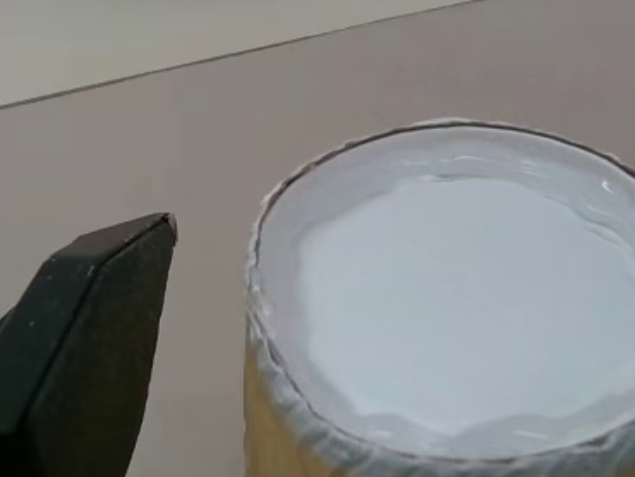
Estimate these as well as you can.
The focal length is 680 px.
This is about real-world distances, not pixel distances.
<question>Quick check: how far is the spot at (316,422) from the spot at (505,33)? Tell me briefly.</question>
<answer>roughly 24.8 centimetres</answer>
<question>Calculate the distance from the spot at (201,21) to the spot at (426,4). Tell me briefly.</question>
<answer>Best guess: 10.1 centimetres.</answer>
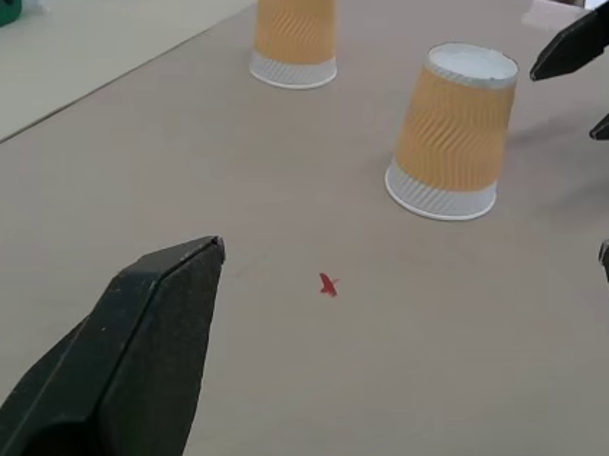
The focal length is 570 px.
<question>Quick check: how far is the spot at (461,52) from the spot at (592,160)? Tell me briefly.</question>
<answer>roughly 14.0 centimetres</answer>
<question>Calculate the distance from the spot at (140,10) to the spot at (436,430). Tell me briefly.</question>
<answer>Best guess: 46.2 centimetres.</answer>
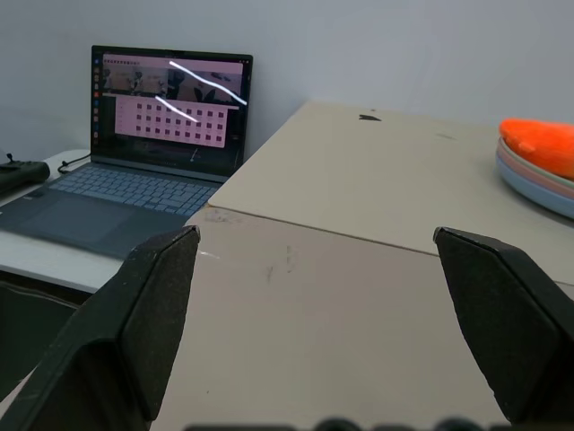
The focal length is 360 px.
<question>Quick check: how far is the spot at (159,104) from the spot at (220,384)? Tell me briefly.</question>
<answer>roughly 60.7 centimetres</answer>
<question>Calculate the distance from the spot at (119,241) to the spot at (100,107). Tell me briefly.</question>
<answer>Best guess: 35.3 centimetres.</answer>
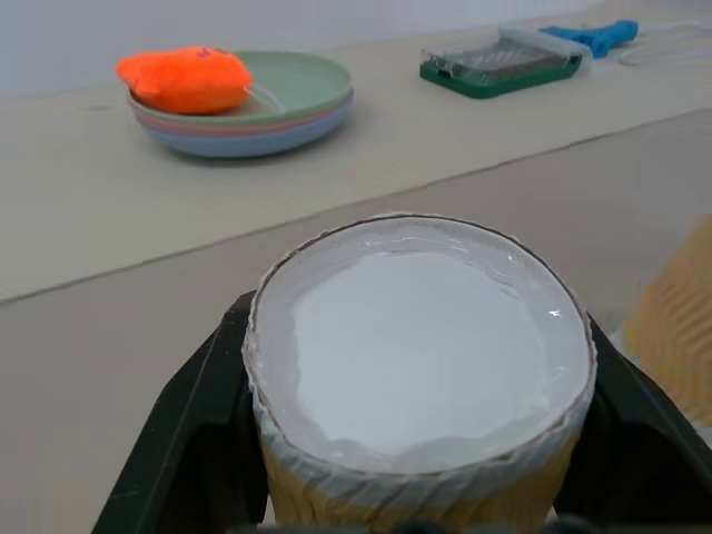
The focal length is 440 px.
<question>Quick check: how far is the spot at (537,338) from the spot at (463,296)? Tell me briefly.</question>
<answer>roughly 1.3 centimetres</answer>
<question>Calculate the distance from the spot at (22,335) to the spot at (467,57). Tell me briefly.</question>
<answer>Best guess: 46.0 centimetres.</answer>
